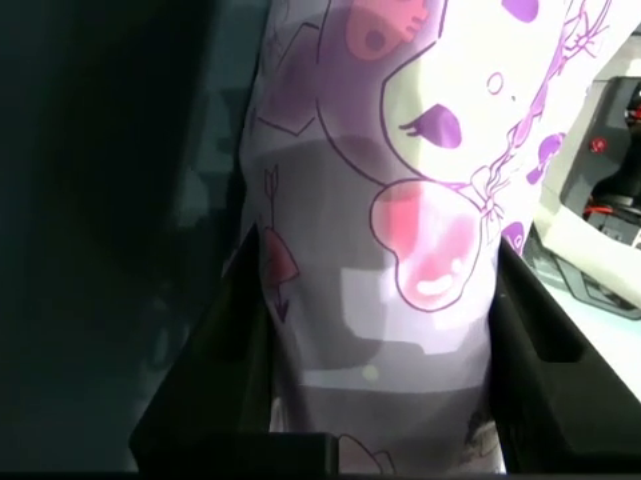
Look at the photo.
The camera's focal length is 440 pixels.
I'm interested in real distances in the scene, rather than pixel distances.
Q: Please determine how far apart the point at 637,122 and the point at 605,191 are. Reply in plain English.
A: A straight line from the point at 637,122 to the point at 605,191 would be 14.0 cm long.
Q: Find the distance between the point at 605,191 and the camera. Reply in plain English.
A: The camera depth at the point at 605,191 is 80.2 cm.
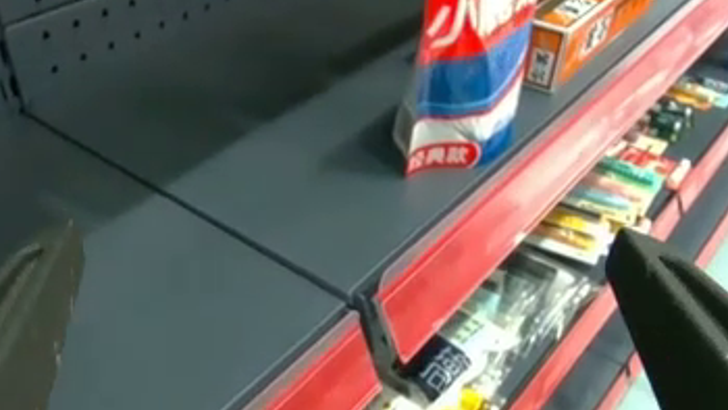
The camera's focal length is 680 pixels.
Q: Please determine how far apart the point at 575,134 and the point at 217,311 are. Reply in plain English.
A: A straight line from the point at 575,134 to the point at 217,311 would be 28.3 cm long.
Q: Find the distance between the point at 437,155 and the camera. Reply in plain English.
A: The camera depth at the point at 437,155 is 41.3 cm.
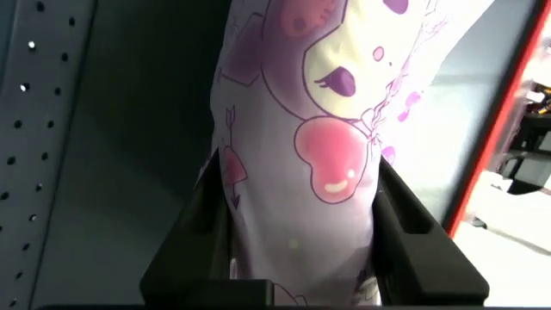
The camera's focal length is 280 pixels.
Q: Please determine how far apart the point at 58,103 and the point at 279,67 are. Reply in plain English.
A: A straight line from the point at 58,103 to the point at 279,67 would be 22.1 cm long.
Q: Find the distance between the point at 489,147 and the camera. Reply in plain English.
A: The camera depth at the point at 489,147 is 19.1 cm.
